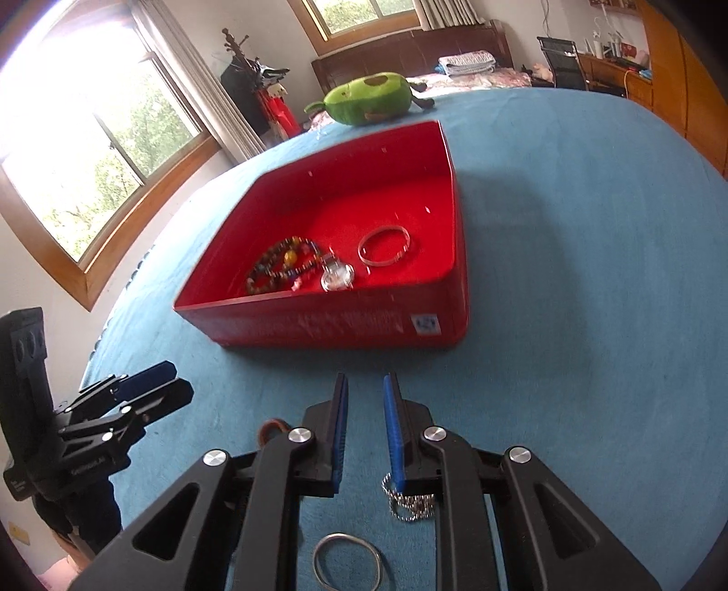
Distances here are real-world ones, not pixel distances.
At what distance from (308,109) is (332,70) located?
2307mm

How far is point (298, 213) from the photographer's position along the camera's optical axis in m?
0.357

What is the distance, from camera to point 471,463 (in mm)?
63

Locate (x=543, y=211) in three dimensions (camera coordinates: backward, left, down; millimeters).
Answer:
(-207, -165, -91)

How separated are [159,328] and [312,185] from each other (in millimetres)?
315

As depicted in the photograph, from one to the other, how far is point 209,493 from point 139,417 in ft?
0.374

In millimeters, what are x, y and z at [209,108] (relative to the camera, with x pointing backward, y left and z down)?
(-1350, 1071, -1406)

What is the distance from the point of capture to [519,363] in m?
0.152

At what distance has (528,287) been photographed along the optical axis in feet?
0.580

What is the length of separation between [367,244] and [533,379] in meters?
0.188

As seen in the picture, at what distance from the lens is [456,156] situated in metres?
0.303

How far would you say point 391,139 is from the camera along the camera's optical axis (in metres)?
0.272

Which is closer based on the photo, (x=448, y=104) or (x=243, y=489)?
(x=243, y=489)

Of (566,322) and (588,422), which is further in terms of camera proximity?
(566,322)

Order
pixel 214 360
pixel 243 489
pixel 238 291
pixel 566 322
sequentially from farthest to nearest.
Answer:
pixel 238 291
pixel 214 360
pixel 566 322
pixel 243 489

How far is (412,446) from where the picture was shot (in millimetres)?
75

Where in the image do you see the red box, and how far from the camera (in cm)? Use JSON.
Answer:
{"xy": [328, 323], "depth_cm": 17.6}

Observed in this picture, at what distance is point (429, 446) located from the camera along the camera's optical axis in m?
0.073

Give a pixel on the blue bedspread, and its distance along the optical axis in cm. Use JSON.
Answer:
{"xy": [569, 273], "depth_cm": 16.7}

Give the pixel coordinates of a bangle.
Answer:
(385, 246)
